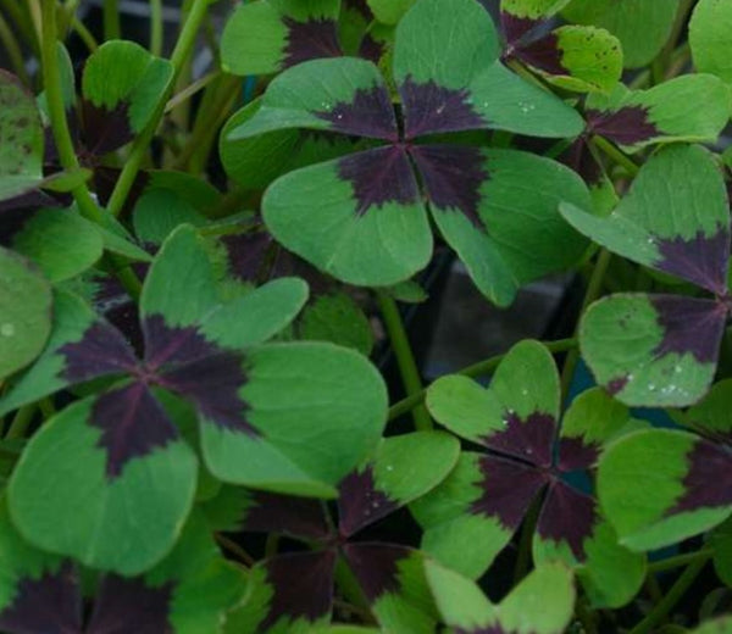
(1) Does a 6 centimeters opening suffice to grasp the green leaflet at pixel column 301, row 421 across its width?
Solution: Yes.
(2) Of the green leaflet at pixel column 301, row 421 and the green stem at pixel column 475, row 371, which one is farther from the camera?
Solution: The green stem.
